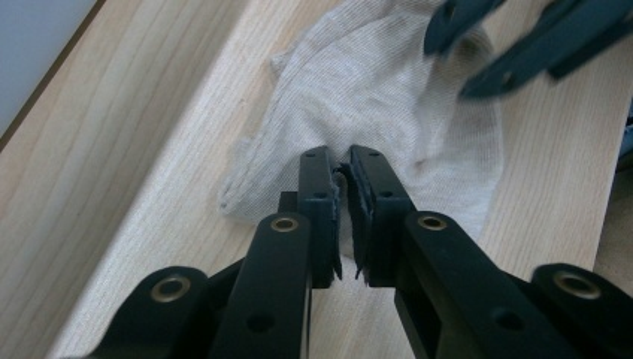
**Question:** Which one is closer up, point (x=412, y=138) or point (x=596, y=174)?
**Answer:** Closer: point (x=412, y=138)

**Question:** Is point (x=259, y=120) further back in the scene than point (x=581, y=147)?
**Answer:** No

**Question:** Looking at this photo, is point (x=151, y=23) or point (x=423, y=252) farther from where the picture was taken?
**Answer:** My answer is point (x=151, y=23).

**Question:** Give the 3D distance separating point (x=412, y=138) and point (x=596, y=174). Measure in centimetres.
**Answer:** roughly 9.8 cm

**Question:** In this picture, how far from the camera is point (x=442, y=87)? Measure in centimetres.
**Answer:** About 12.3 cm from the camera.

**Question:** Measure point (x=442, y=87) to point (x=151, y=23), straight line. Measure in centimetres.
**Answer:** Around 11.2 cm.

